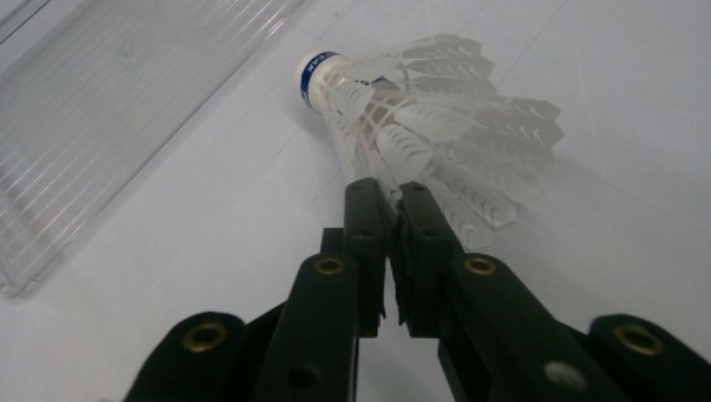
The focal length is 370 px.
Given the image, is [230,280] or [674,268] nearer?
[674,268]

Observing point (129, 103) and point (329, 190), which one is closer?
point (329, 190)

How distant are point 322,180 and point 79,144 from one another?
14.4cm

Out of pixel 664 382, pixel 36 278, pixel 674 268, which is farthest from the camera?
pixel 36 278

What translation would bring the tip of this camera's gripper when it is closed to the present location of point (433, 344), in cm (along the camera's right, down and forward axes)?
(1.8, 4.2, 0.9)

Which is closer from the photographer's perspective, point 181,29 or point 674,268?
point 674,268

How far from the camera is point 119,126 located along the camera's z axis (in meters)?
0.195

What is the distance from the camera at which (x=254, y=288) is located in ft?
0.470

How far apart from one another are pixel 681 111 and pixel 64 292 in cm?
26.3

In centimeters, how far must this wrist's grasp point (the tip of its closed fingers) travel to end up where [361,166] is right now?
2.3

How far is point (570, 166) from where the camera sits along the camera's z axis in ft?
0.438

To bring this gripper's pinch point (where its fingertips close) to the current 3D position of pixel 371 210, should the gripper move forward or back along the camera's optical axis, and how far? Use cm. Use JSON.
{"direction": "back", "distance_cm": 2.2}

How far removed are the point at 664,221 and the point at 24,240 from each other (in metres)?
0.274

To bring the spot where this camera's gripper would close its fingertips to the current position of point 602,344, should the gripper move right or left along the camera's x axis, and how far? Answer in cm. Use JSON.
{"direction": "right", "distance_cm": 2.9}

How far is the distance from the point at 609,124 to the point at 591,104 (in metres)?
0.011

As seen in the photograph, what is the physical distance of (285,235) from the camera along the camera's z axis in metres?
0.149

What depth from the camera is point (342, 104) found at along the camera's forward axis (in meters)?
0.127

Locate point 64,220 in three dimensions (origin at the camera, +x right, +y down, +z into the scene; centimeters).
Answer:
(-14.3, 1.0, 17.9)

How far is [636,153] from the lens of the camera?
13.0cm

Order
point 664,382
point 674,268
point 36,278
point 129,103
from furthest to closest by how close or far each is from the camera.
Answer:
point 129,103, point 36,278, point 674,268, point 664,382

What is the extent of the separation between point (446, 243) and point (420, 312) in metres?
0.016

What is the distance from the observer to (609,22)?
15.3 cm

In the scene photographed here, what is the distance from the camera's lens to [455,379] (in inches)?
2.63

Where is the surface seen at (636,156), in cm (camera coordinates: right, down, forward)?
(10.1, -1.6, 13.0)

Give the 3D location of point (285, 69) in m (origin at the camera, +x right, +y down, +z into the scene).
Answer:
(-0.035, -0.066, 0.184)

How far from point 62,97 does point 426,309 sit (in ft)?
0.812

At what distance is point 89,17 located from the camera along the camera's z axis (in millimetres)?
240
